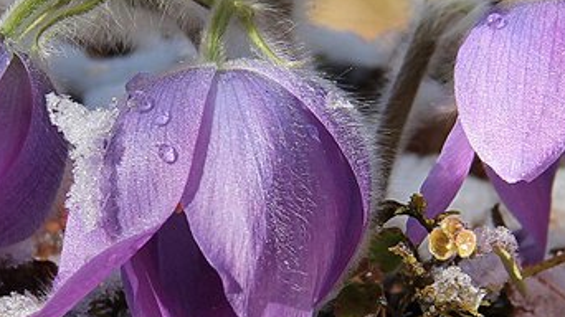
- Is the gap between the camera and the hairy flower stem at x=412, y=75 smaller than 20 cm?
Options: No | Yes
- No
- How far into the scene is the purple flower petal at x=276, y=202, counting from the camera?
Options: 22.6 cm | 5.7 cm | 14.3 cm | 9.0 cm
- 22.6 cm
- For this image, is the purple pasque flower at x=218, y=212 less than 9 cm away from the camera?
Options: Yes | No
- No
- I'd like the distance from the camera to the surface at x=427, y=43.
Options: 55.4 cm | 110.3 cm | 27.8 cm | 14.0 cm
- 27.8 cm
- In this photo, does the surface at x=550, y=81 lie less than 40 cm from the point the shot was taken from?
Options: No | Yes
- Yes
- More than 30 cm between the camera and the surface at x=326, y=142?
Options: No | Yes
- No
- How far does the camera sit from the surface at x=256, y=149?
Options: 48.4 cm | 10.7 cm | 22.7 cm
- 22.7 cm
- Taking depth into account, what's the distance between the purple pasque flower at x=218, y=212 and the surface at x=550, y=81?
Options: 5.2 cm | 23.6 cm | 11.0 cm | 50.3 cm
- 5.2 cm
